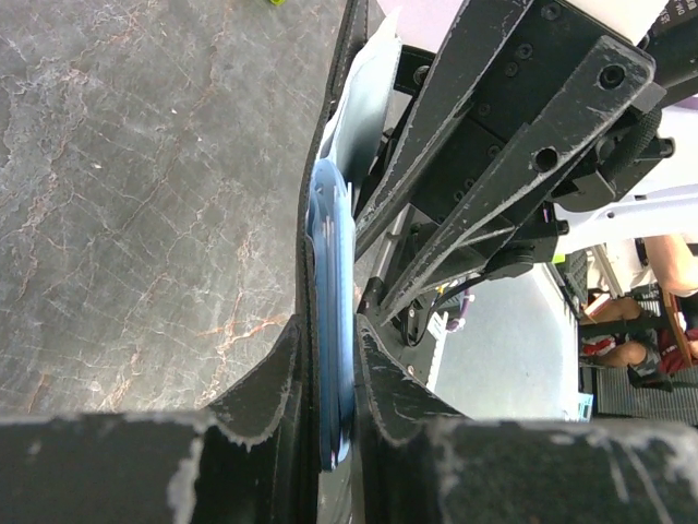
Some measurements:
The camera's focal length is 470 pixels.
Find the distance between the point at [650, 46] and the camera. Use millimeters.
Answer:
212
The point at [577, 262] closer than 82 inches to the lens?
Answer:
Yes
